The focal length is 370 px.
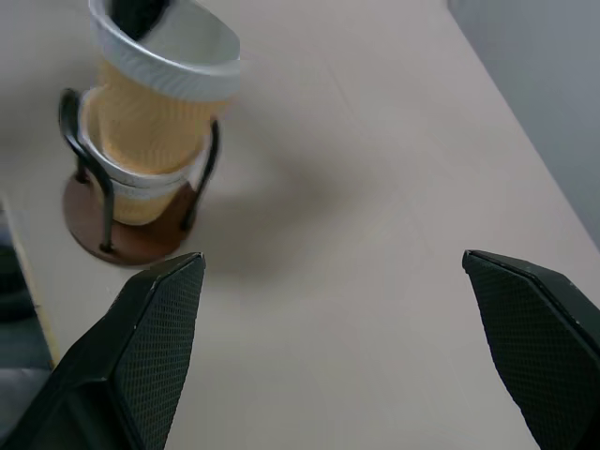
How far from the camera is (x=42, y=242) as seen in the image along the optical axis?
0.286 meters

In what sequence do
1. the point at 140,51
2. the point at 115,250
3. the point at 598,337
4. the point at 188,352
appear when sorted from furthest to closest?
the point at 115,250 > the point at 140,51 > the point at 188,352 > the point at 598,337

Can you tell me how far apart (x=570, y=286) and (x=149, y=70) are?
17.0cm

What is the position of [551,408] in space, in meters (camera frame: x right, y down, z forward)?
(0.048, 0.034, 0.068)

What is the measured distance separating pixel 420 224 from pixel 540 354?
1.367ft

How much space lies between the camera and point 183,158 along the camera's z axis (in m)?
0.229

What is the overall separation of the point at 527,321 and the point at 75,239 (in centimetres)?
31.2

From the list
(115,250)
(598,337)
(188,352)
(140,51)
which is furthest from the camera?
(115,250)

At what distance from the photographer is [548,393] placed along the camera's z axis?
0.069 meters

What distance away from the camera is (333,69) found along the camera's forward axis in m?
0.527

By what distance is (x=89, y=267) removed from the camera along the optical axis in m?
0.291

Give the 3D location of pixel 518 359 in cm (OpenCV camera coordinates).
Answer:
(4.8, 2.9, 7.8)

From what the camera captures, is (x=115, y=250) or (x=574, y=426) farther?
(x=115, y=250)

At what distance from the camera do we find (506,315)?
0.271 ft

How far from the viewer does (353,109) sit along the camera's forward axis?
51.3 cm

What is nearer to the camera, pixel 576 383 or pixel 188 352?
pixel 576 383

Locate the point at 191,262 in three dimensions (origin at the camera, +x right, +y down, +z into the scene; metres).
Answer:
(-0.026, 0.009, 0.092)

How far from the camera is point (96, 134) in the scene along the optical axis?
0.698 feet

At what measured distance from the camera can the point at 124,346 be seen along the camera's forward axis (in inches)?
2.37

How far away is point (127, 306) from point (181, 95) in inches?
5.21

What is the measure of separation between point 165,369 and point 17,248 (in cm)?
28.0

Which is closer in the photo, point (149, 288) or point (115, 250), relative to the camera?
point (149, 288)

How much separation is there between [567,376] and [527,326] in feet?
0.040
